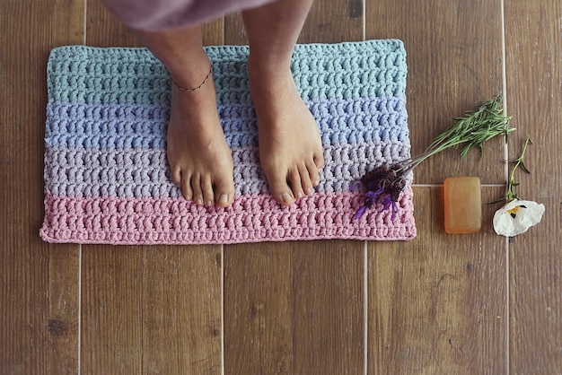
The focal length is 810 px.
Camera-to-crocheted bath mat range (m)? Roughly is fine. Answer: Approximately 1.4 m.
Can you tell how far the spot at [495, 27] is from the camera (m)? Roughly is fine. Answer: That's 1.4 m.
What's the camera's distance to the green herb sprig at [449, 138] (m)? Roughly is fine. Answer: The camera is 1.4 m from the green herb sprig at [449, 138].
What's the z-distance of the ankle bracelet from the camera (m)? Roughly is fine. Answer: It's about 1.3 m away.
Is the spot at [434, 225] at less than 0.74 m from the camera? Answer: no
